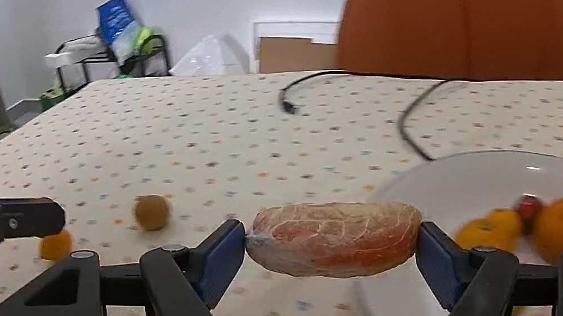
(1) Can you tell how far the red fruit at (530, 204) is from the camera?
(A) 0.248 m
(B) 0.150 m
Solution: A
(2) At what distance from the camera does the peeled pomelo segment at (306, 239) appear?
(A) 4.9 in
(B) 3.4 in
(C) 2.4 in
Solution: A
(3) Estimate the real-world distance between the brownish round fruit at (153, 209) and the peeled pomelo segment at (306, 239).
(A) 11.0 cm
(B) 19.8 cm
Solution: B
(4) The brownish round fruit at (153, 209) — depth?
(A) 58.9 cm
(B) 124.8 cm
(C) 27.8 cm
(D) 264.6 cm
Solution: C
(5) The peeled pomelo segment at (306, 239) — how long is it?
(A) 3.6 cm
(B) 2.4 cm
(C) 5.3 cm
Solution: C
